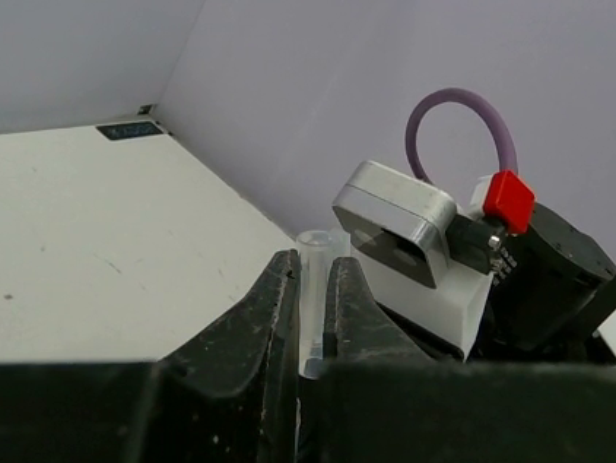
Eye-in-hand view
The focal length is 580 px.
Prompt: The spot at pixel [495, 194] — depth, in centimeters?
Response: about 20.2 centimeters

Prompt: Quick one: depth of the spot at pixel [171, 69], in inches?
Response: about 36.0 inches

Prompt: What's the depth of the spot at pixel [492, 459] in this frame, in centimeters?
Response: about 3.1 centimeters

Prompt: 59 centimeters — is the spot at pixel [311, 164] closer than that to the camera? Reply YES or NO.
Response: NO

